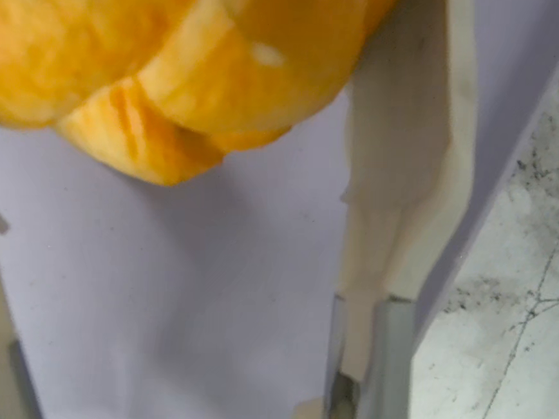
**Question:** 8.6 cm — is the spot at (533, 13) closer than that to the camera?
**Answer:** Nope

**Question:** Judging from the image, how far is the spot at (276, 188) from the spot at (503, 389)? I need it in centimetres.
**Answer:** Around 12.9 cm

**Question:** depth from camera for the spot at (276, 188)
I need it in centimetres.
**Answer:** Around 11.1 cm

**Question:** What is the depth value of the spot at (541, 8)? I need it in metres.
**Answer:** Around 0.135 m

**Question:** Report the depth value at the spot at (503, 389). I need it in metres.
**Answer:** Around 0.176 m

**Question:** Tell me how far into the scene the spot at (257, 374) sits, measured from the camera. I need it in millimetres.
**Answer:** Around 120 mm

